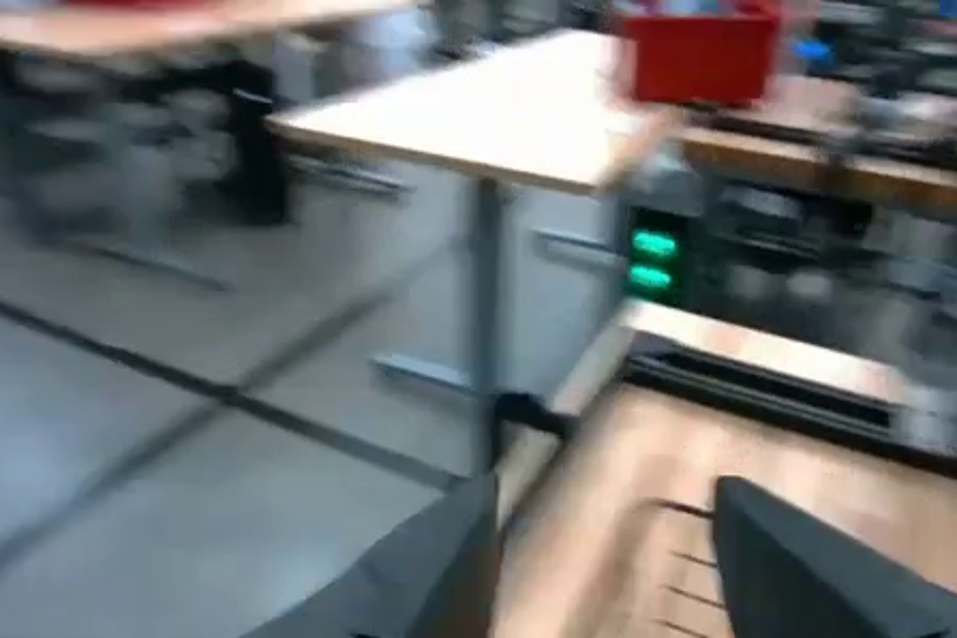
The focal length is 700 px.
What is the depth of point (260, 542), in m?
1.678
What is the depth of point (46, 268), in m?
2.736
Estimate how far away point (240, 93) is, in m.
3.050
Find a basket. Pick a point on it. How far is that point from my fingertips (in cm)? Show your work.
Where the fingertips would meet: pixel (615, 513), depth ≈ 11.0 cm
Basket: pixel (696, 61), depth ≈ 183.6 cm
Ahead = object depth − fingertip depth = 183.6 − 11.0 = 172.6 cm
Right of the fingertips ≈ 37.9 cm
Down from the fingertips ≈ -89.9 cm
Distance = √(ahead² + right² + down²) = √(172.6² + 37.9² + (-89.9)²) = 198.3 cm
